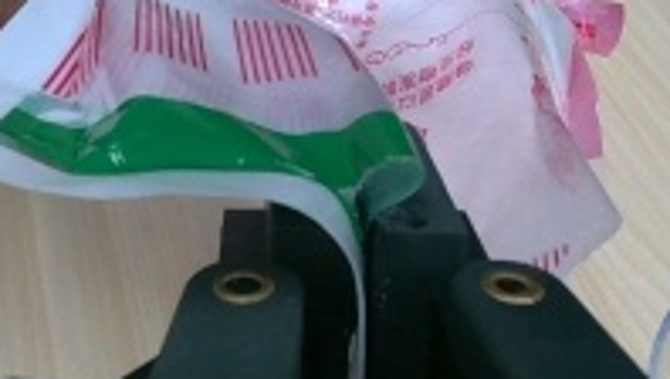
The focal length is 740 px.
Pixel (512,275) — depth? 7.7cm
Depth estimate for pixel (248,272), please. 7.6cm
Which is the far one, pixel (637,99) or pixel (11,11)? pixel (637,99)
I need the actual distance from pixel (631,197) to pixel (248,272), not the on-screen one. 32.5cm
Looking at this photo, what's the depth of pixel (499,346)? 6.7cm
